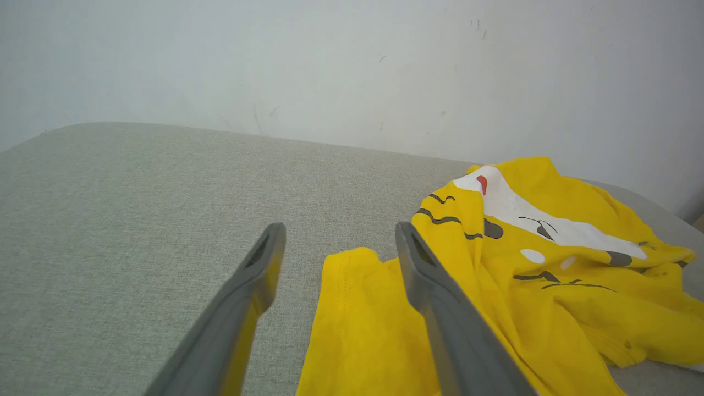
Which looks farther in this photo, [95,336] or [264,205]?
[264,205]

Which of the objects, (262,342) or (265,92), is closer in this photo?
(262,342)

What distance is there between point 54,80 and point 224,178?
1.735 feet

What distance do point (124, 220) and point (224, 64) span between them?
0.39 m

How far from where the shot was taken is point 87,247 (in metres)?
0.20

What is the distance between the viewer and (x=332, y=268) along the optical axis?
0.639ft

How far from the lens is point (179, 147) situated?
346 mm

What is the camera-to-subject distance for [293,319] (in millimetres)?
173

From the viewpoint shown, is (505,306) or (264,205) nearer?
(505,306)

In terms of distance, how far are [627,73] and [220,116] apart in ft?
2.84

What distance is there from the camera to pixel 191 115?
55.8cm

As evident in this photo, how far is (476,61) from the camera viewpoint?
527 millimetres

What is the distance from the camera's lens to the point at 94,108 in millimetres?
538

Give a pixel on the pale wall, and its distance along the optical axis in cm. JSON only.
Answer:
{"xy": [329, 55], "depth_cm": 50.9}

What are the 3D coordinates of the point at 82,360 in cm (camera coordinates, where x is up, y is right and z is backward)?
(-9.3, -14.6, -14.0)

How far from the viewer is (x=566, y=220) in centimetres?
32.2

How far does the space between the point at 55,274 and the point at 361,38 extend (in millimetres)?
513

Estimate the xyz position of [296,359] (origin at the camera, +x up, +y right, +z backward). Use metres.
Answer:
(-0.097, -0.031, -0.156)
